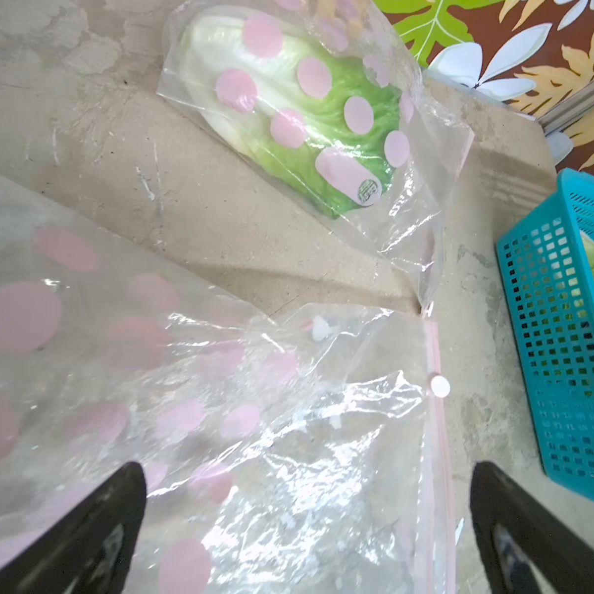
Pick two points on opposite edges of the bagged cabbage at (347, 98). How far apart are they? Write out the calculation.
Real size ≈ 16.4 cm
Edge pixels: (279, 184), (397, 37)
Size in the image = √((397 - 279)² + (184 - 37)²) = 189 px
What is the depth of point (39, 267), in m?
0.204
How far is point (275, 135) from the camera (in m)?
0.240
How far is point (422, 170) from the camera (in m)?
0.293
